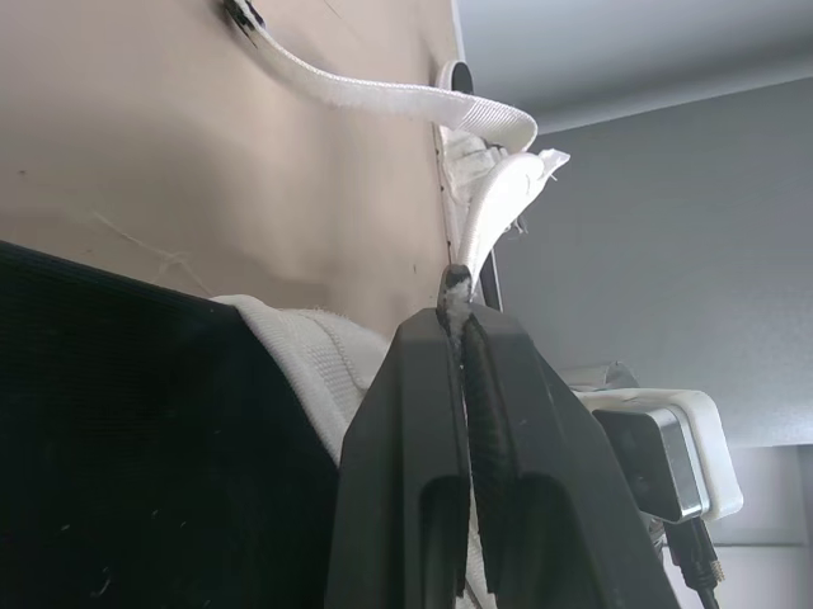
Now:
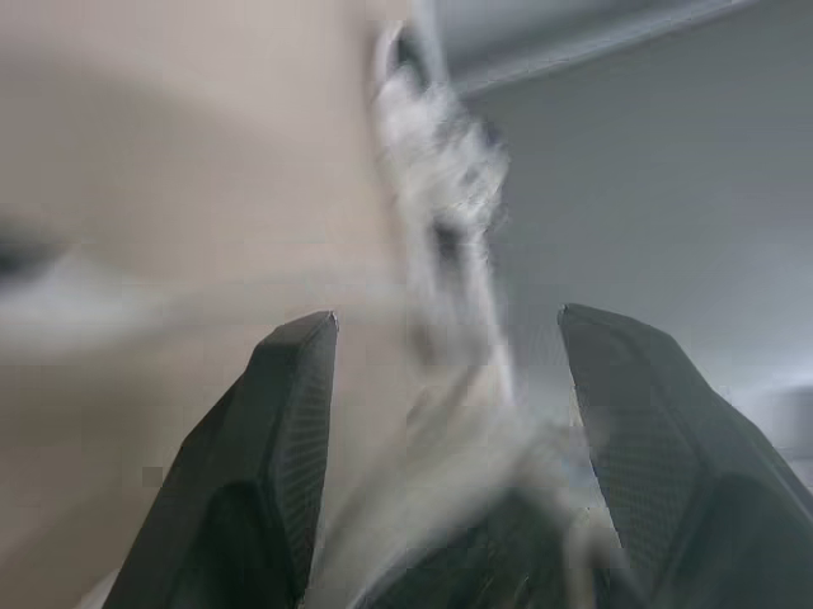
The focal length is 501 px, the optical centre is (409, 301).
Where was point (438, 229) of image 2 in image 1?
hidden
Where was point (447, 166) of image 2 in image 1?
[488, 171]
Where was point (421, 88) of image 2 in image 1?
hidden
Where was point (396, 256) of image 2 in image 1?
[440, 238]
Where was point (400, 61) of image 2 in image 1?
[455, 89]
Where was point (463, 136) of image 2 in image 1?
[501, 150]
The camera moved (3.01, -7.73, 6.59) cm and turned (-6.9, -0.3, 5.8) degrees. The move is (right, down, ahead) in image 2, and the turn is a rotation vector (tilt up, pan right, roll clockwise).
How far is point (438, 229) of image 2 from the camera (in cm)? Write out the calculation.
Match in image 1: hidden, so can't triangulate
Depth by eye ≈ 36.7 cm
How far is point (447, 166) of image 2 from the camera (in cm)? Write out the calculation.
Match in image 1: (488, 171)
Lens distortion: small
With the camera's turn undone = (488, 171) rotated by (6.9, 0.3, -5.8) degrees = (477, 96)
Shift in y = 96 - 166 = -70 px
Pixels from centre = 96 - 301 = -205 px
Depth = (focal length × move down - pixels from centre × move ahead) / shift = (501 × (-7.73) - (-205) × 6.59) / (-70) = (-3872.73 - (-1350.95)) / (-70) = -2521.78 / (-70) = 36.0 cm
